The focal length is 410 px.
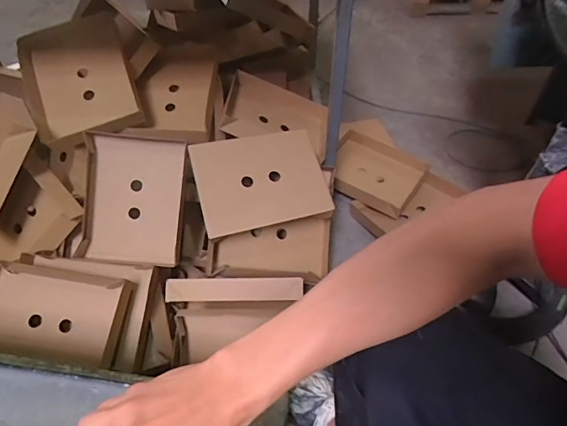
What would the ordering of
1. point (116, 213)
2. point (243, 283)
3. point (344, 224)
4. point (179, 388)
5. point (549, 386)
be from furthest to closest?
point (344, 224)
point (116, 213)
point (243, 283)
point (549, 386)
point (179, 388)

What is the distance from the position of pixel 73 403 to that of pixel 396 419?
0.54 m

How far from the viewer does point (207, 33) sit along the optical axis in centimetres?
132.4

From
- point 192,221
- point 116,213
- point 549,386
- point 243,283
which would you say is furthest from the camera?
point 192,221

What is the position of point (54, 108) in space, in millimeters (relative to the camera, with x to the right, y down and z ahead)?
(-596, -272, 1074)

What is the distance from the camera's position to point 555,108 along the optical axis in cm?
137.8

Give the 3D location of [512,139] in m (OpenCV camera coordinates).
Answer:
(0.828, -0.265, 1.493)

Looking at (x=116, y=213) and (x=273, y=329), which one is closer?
(x=273, y=329)

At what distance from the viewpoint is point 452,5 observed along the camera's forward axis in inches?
88.30

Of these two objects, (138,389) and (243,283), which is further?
(243,283)

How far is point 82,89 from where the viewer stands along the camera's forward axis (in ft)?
3.56

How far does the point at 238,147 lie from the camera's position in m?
1.06

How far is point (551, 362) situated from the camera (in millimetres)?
1092

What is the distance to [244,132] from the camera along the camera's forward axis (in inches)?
45.92

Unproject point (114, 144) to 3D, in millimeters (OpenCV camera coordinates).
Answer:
(-423, -173, 1036)

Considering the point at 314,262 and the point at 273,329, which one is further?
the point at 314,262

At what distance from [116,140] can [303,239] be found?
0.55 m

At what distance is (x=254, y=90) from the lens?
130.5 cm

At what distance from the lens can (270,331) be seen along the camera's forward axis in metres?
0.32

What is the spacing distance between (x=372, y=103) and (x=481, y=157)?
0.52 metres

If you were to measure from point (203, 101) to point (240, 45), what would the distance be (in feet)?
1.10

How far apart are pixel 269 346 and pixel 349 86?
173.7 centimetres

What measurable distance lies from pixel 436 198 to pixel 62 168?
3.815ft
